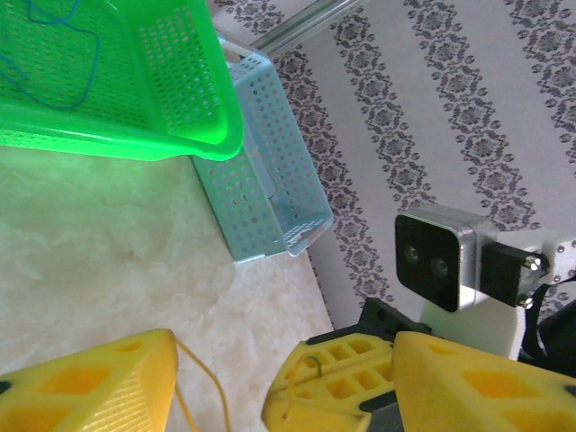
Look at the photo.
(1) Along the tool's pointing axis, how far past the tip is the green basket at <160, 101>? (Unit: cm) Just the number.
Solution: 35.4
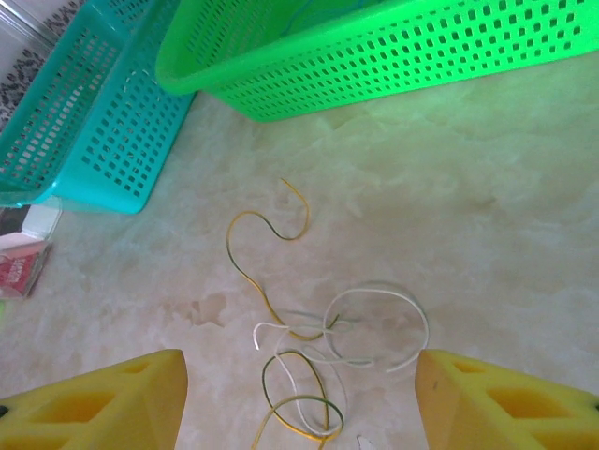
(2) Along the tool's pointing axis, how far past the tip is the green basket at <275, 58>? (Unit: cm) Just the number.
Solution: 18.9
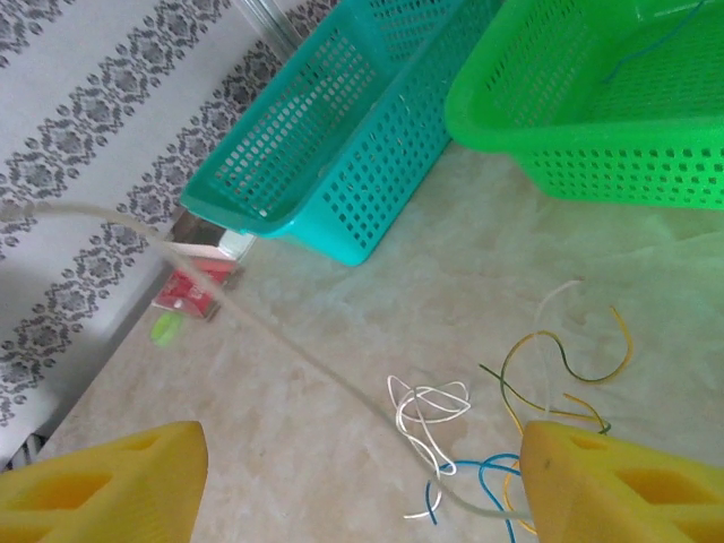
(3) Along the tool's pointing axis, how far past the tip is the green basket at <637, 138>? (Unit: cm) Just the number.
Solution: 13.7
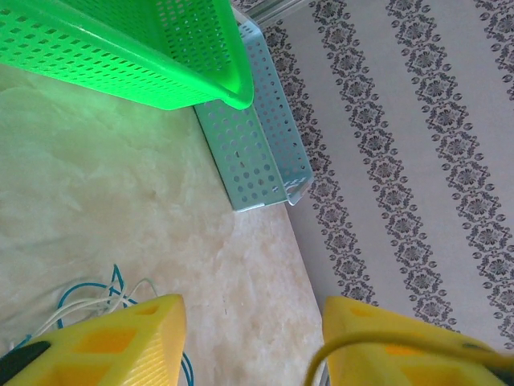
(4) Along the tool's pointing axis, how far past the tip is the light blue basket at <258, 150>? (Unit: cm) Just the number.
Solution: 31.9
